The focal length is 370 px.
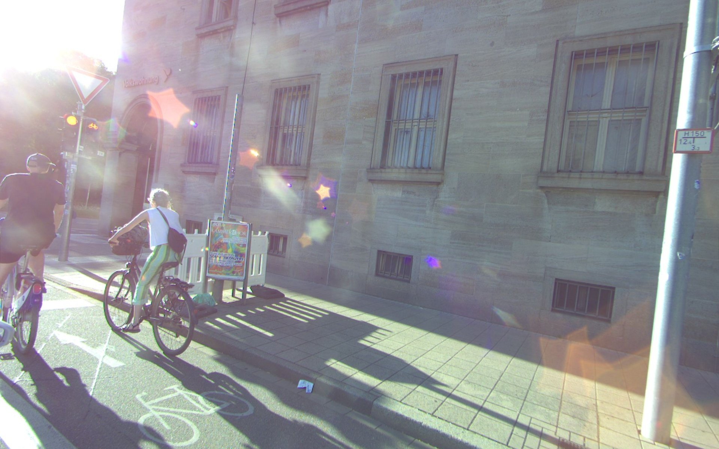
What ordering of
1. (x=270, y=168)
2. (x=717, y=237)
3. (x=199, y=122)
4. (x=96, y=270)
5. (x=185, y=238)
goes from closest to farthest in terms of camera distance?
(x=185, y=238)
(x=717, y=237)
(x=96, y=270)
(x=270, y=168)
(x=199, y=122)

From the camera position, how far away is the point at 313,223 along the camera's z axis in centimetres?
869

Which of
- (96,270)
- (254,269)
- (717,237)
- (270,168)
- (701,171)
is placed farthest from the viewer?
(270,168)

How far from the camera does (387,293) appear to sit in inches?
298

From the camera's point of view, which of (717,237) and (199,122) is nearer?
(717,237)

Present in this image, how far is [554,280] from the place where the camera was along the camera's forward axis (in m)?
6.05

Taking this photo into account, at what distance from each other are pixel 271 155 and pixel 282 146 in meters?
0.36

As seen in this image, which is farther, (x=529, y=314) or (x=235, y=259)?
(x=529, y=314)

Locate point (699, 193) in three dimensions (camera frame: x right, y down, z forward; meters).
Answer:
(2.78, -0.32, 3.03)

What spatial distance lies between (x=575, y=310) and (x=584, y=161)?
7.67 feet

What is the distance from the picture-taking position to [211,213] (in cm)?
1064

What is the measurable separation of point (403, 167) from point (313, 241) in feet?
8.71

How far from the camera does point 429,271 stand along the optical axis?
7.17 m

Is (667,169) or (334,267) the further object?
(334,267)

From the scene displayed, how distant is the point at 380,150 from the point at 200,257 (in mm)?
4148

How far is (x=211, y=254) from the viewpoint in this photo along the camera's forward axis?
5.76 metres

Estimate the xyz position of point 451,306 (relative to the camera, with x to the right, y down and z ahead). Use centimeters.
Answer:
(168, 129, 688)

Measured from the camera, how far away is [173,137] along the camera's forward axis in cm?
1182

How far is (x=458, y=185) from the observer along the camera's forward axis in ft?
22.8

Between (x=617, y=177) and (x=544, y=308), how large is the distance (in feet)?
7.32

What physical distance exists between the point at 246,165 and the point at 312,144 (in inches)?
87.3

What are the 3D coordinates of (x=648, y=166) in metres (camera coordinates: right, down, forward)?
(4.25, -0.98, 5.48)

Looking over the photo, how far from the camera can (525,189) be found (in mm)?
6334
